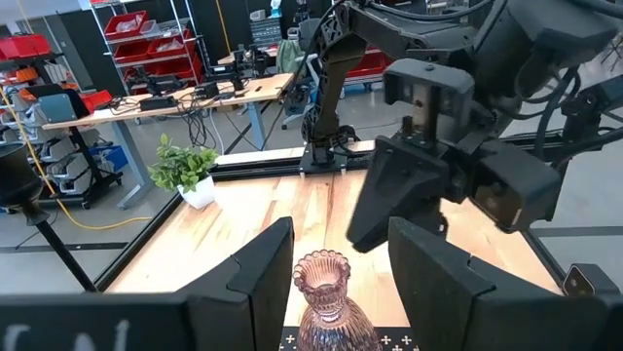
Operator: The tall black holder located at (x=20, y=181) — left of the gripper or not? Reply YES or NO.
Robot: YES.
